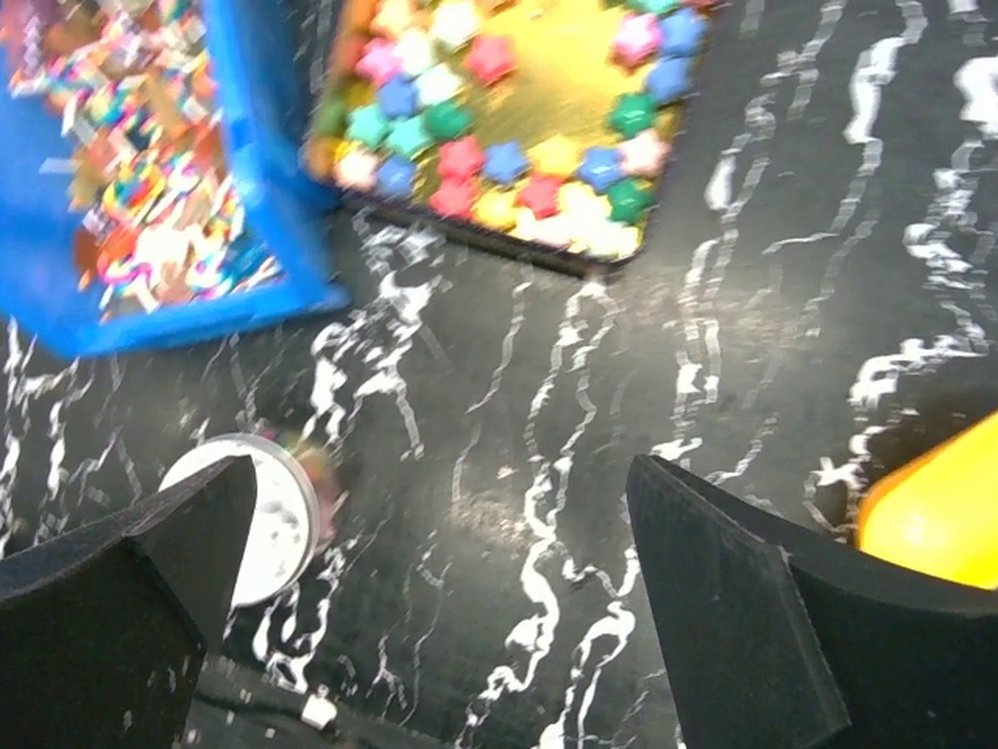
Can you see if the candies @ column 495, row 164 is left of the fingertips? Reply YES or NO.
NO.

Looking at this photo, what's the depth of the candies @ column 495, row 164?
13.8 inches.

